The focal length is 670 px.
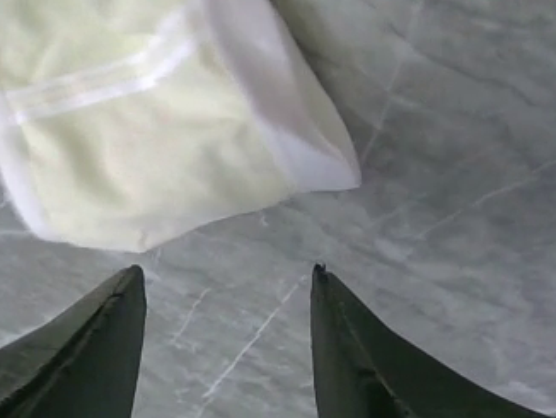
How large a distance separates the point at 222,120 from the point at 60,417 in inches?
3.17

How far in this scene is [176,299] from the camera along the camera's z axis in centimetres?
22.6

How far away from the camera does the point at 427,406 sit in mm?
76

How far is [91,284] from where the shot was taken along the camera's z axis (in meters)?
0.234

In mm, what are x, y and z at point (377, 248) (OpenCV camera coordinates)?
(27, 11, 188)

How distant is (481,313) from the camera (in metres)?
0.193

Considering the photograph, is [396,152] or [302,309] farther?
[302,309]

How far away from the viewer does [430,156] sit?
163 millimetres

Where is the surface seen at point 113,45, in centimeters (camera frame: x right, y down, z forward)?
(-3.9, -3.9, 15.6)

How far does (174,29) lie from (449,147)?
0.069m

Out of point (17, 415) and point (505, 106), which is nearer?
point (17, 415)

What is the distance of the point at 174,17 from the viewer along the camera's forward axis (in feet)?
0.473

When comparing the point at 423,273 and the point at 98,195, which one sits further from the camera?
the point at 423,273

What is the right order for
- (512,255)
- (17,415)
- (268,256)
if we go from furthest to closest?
(268,256)
(512,255)
(17,415)

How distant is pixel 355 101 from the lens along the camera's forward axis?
0.522 ft

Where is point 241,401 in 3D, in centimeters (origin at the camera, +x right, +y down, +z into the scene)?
(-1.4, 7.4, 25.7)

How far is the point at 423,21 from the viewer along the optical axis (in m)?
0.142

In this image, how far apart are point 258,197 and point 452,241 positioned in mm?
55

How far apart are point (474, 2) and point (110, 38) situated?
82 mm

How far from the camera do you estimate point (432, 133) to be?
15.9 centimetres

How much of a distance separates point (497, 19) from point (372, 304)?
9.5 centimetres

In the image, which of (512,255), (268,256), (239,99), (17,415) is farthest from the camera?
(268,256)

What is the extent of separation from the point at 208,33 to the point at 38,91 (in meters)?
0.051
